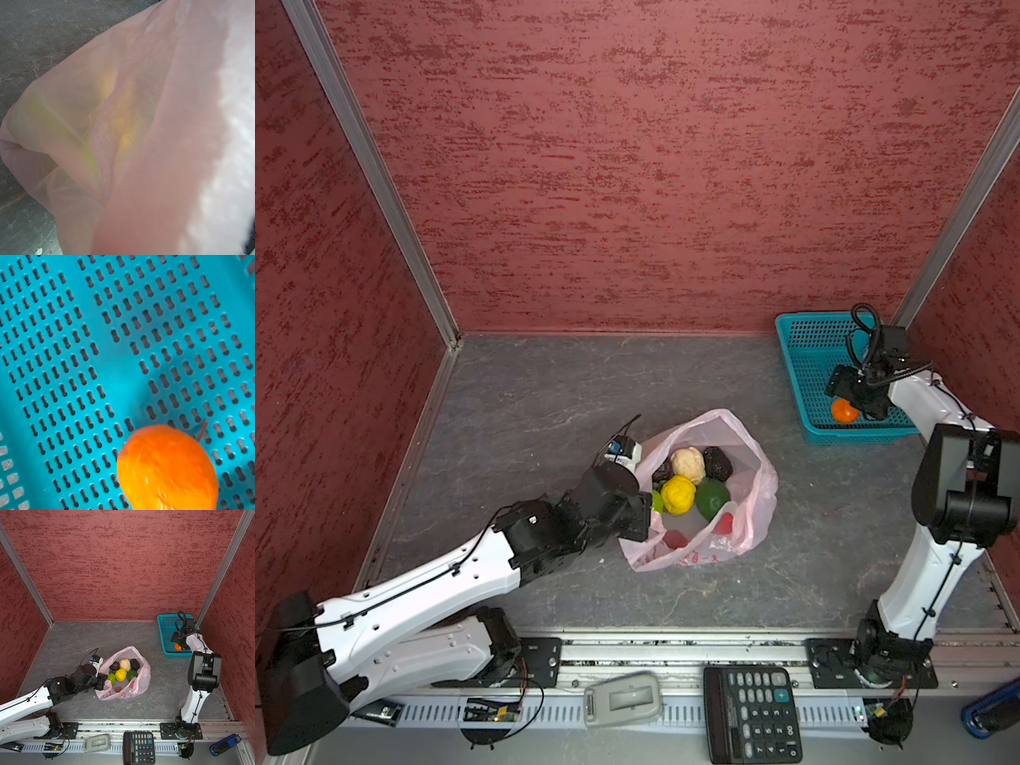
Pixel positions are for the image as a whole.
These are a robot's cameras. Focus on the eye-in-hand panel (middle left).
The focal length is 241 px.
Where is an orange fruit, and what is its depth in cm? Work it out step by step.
Location: (167, 481)
Edge pixels: (130, 502), (210, 460)
Size in pixels = sqrt((210 - 130)**2 + (502 - 460)**2) = 90 px
True size ~ 4.7 cm
Distance from the camera = focal length * true size / size in pixels = 241 * 4.7 / 90 = 12.6 cm
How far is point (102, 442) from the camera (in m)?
0.182
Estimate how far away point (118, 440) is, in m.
0.180
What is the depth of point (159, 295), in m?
0.175
